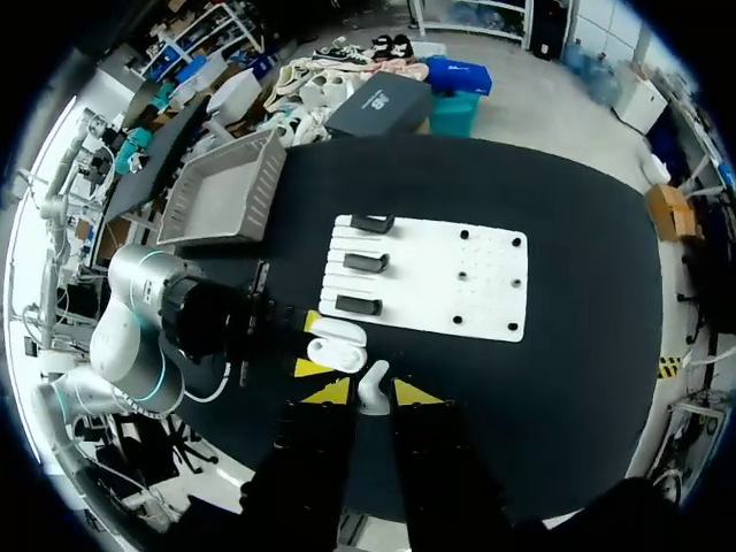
### Estimate the camera's range to the surface at (x=508, y=122). Measure in m. Answer in JSON.
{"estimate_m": 1.142}

### Please compute the straight-line distance between the surface at (x=498, y=161) and the surface at (x=297, y=216). Measure in m. Answer in JSON.
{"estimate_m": 0.373}

### Of the surface at (x=184, y=306) and the surface at (x=297, y=216), which is a longer way from the camera? Answer in JSON.
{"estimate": "surface at (x=297, y=216)"}

### What is the distance between the camera and the surface at (x=314, y=262)? Measure in m. Answer in JSON.
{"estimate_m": 0.383}

